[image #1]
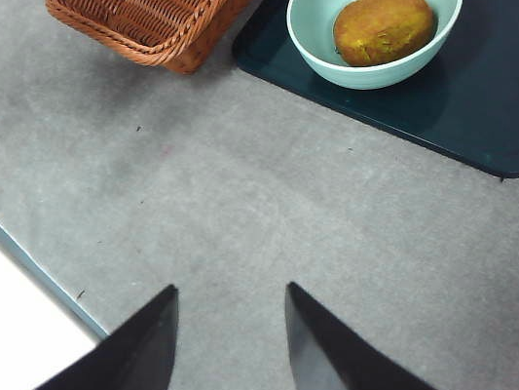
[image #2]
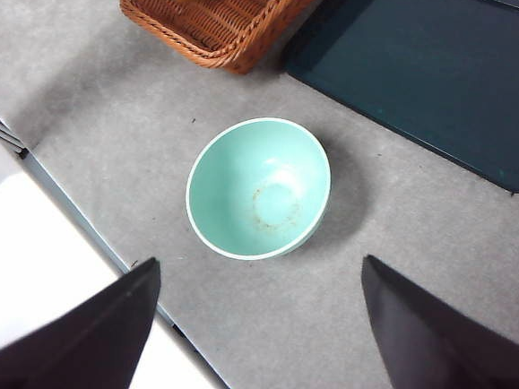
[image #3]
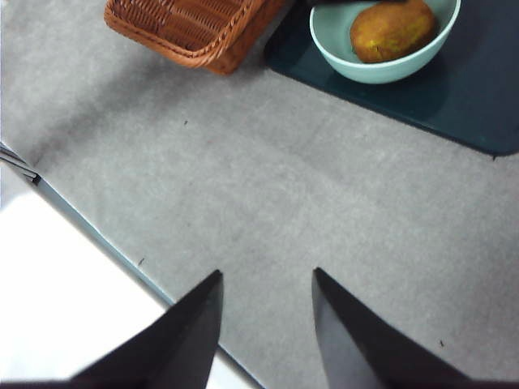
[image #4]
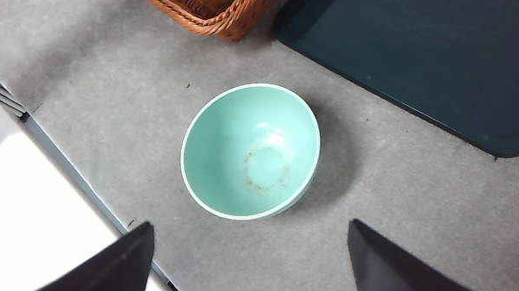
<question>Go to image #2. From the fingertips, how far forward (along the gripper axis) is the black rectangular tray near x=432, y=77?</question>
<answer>0.264 metres</answer>
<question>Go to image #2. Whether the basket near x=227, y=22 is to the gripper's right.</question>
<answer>No</answer>
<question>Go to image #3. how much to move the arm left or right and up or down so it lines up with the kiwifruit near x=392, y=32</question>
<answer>0.104 metres right, 0.087 metres up</answer>
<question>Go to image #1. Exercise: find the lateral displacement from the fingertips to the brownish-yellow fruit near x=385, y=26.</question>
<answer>0.110 metres right</answer>
